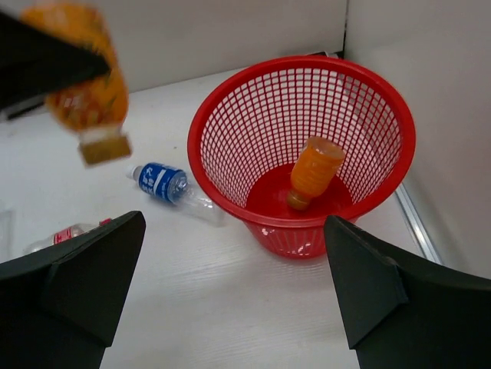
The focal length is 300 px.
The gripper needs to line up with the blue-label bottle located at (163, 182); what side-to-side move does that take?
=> My estimate is 14.3 cm left.
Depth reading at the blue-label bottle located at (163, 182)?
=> Around 53.6 cm.
